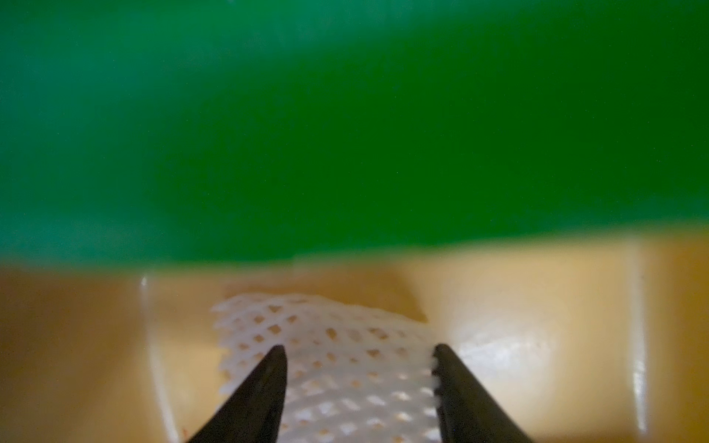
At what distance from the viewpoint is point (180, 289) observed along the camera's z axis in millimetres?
115

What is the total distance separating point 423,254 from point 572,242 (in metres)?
0.057

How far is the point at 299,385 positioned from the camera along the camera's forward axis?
9.7 centimetres

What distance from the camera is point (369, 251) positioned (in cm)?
10.5

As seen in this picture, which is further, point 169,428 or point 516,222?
point 169,428

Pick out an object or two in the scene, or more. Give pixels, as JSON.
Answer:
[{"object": "foam net", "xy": [345, 345]}]

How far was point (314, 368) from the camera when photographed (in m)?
0.097

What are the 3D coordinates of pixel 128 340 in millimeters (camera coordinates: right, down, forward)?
(-103, 51, 111)

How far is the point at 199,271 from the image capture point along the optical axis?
0.113 meters

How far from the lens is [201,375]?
11.8 centimetres

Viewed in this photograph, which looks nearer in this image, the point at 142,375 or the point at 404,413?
the point at 404,413

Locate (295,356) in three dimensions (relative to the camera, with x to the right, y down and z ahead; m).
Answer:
(-0.025, 0.051, 0.100)

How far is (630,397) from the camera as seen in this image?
3.97 inches

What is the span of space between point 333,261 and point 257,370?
0.045 m

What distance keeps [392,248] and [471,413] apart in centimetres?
5.5

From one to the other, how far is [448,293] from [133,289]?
0.461 feet

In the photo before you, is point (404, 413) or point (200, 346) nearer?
point (404, 413)

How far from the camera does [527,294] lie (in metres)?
0.101
